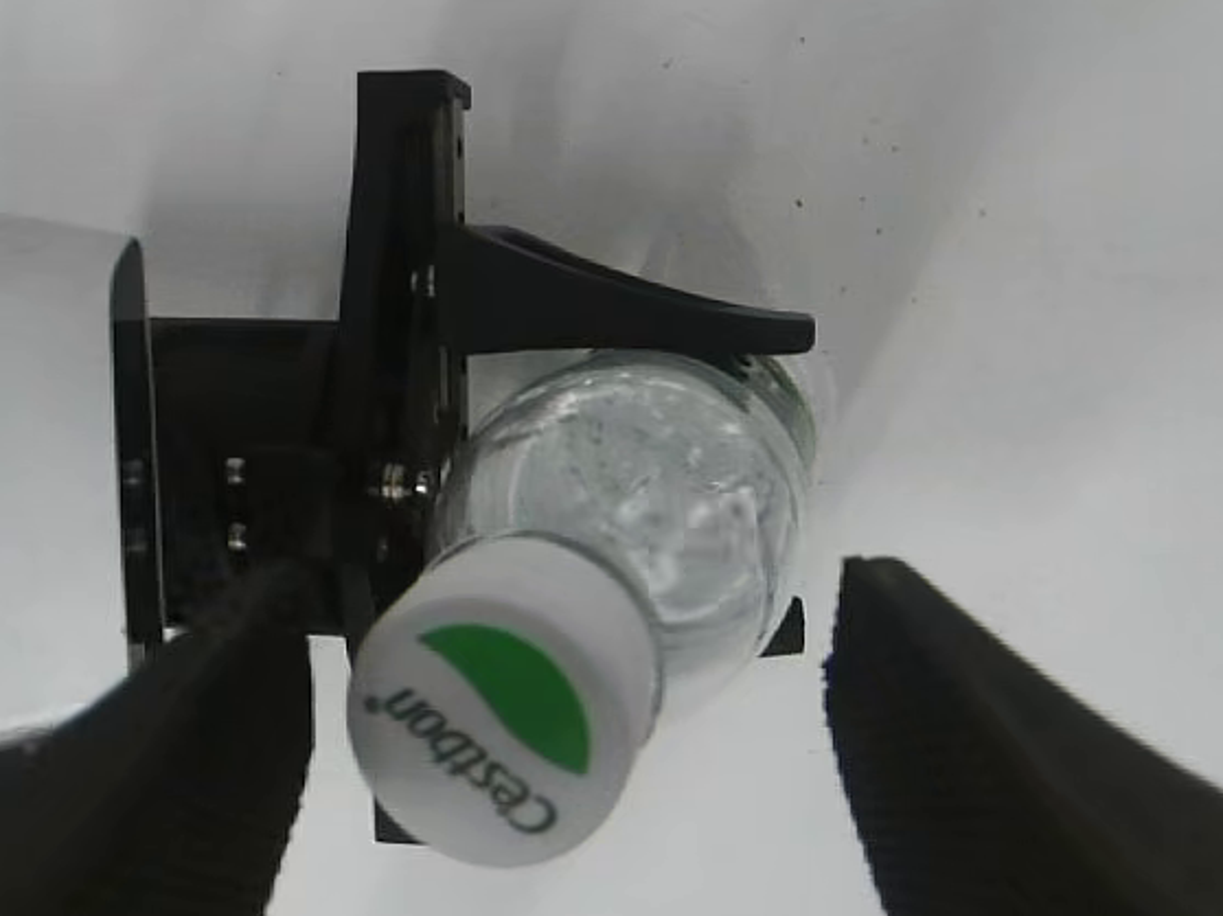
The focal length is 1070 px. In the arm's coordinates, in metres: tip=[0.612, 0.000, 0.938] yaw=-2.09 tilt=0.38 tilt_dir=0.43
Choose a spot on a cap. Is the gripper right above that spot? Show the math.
Cap: at (503, 697)
Going straight down, the gripper lands at: (573, 643)
Offset right in the picture ≈ -0.002 m
Offset up in the picture ≈ 0.001 m
Picture right, in the arm's axes = (cos(yaw), sin(yaw)) = (cos(-2.09), sin(-2.09)) = (-0.496, -0.868)
Picture up, in the arm's axes = (-sin(yaw), cos(yaw)) = (0.868, -0.496)
Move = offset right * picture right + offset up * picture up = -0.002 * (-0.496, -0.868) + 0.001 * (0.868, -0.496) = (0.002, 0.001) m
Goal = tip + move = (0.612, 0.000) + (0.002, 0.001) = (0.614, 0.001) m
Length of the move = sqrt(0.002^2 + 0.001^2) = 0.002 m
Lined up (within 0.02 m)? 0.002 < 0.02, so yes
